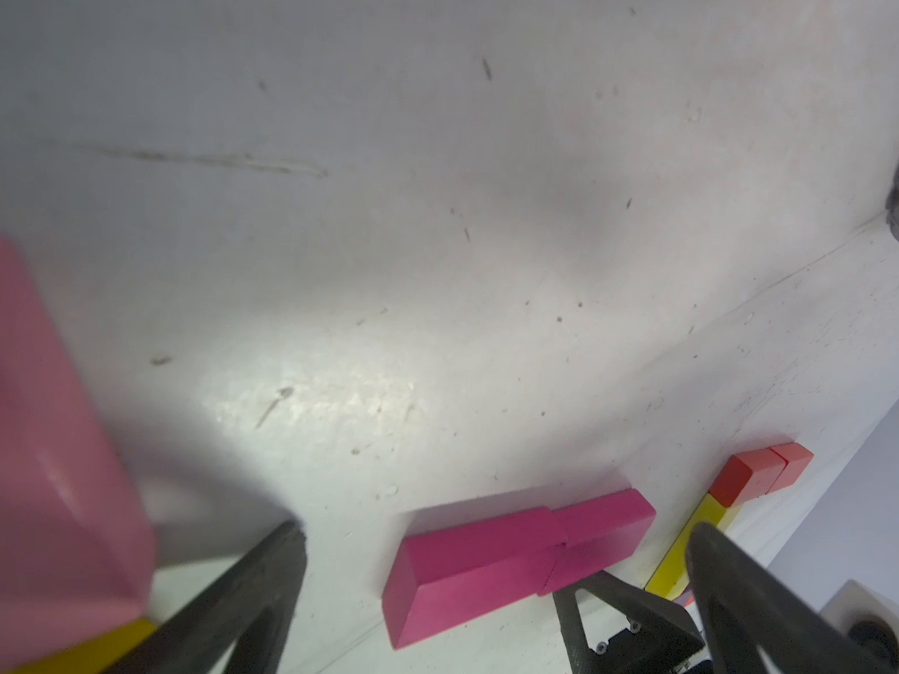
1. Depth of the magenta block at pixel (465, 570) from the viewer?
Roughly 11.7 cm from the viewpoint.
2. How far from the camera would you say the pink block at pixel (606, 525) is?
Somewhere near 15.9 cm.
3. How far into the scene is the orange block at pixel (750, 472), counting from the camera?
It's roughly 23.7 cm from the lens.
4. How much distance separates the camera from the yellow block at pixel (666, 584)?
It's 27.1 cm away.
